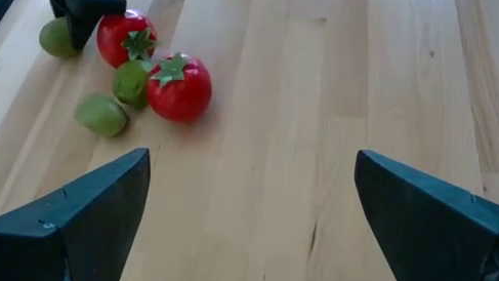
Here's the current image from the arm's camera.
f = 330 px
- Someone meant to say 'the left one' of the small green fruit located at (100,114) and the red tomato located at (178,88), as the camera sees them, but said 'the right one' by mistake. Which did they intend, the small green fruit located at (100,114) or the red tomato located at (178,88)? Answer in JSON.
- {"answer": "the small green fruit"}
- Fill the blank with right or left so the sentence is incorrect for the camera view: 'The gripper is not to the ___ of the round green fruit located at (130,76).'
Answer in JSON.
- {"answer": "right"}
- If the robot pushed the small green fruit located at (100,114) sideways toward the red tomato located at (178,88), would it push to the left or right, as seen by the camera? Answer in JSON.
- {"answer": "right"}
